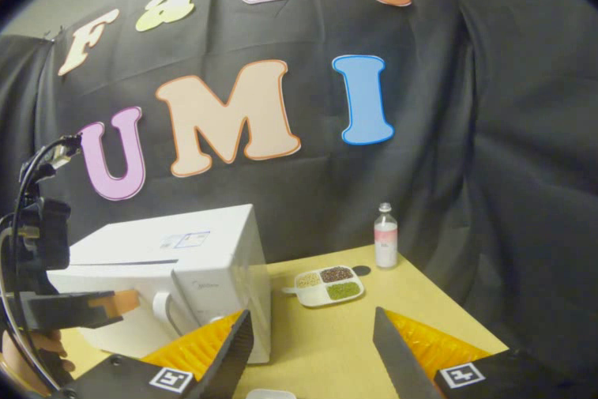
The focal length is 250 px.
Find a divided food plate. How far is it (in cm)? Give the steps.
Location: (327, 286)
Edge pixels: (290, 293), (360, 280)
Size in pixels = √((360 - 290)² + (293 - 280)²) = 71 px
Actual size ≈ 16.9 cm
Distance = focal length · actual size / size in pixels = 250 · 16.9 / 71 = 59.5 cm
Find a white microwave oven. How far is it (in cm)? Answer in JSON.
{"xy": [186, 258], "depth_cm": 30.0}
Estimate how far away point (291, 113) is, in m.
0.614
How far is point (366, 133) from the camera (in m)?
0.664
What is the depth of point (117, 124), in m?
0.540
